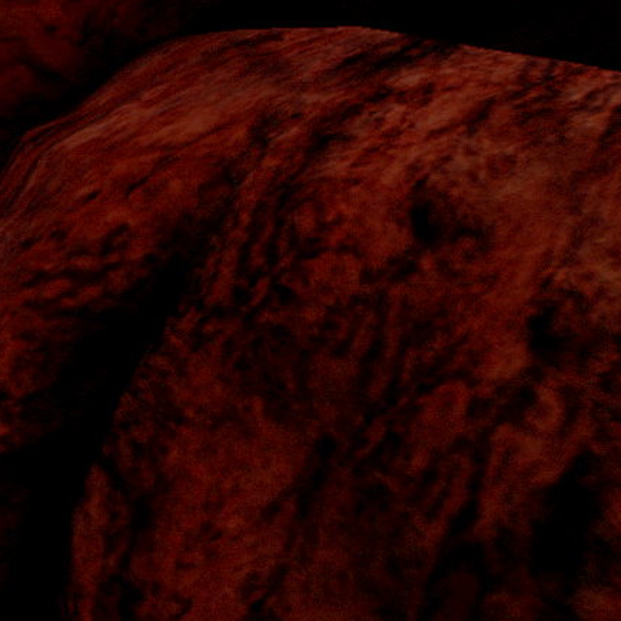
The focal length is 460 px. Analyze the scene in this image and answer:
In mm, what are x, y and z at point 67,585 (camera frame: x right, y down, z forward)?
(-1022, 1159, 1740)

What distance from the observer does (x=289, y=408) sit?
1715 millimetres

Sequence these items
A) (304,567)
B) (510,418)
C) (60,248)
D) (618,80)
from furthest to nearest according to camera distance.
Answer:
(618,80) → (60,248) → (304,567) → (510,418)

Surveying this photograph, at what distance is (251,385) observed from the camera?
1.70 m

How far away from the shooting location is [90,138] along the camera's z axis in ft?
9.01

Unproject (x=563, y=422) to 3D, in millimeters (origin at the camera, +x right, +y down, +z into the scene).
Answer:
(748, 343, 1425)

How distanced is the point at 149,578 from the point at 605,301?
1875mm

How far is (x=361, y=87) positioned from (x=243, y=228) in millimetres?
1268

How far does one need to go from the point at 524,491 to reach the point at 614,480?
223 millimetres

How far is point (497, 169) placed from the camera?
6.84 ft

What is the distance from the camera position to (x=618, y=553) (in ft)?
3.90

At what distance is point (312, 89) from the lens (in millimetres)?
2730

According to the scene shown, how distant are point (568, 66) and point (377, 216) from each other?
1645 mm

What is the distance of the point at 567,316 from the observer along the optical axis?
5.25ft

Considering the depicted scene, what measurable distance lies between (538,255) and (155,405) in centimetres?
155

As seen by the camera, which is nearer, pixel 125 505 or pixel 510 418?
pixel 510 418

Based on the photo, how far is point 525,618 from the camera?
3.96 ft

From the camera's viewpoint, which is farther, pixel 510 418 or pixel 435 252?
pixel 435 252

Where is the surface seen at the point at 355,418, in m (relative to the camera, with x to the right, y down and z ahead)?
(0.16, 0.41, 1.72)

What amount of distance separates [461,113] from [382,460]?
1.71 meters

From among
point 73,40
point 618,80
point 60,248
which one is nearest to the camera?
point 60,248

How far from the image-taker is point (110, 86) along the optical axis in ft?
12.4

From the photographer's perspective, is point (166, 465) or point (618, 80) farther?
point (618, 80)
